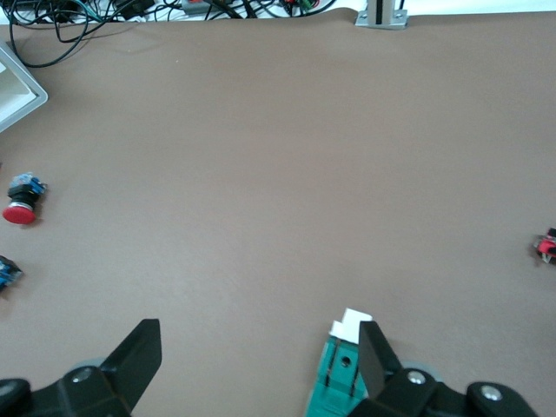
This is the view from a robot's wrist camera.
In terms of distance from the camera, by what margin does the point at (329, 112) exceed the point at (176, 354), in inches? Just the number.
4.9

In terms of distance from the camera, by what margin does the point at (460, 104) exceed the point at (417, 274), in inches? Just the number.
3.7

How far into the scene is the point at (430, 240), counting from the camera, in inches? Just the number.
14.4

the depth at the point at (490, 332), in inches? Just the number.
12.2

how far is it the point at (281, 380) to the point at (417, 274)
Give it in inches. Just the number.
6.9

